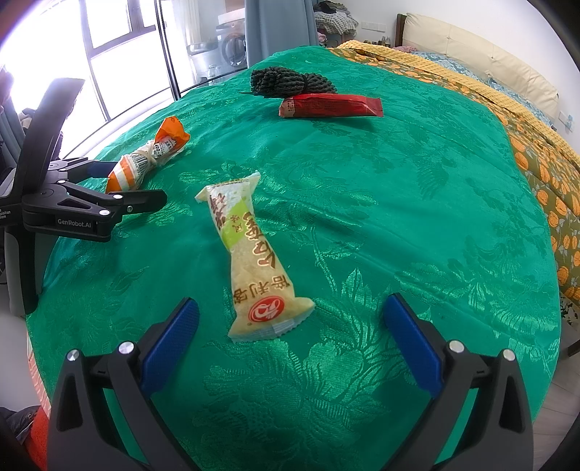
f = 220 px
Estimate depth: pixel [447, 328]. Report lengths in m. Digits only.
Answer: 0.094
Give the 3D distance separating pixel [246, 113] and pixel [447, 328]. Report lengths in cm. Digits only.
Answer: 31.7
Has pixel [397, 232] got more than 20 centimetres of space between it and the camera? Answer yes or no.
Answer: No
